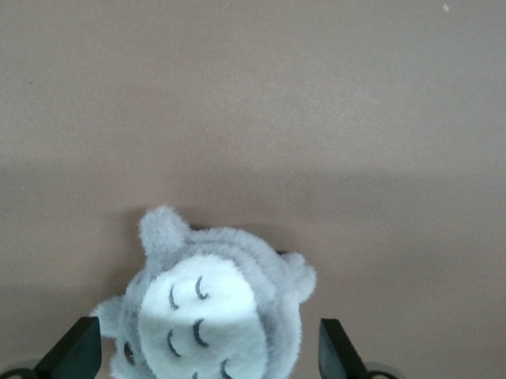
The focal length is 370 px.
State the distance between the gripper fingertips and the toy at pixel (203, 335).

0.018 m.

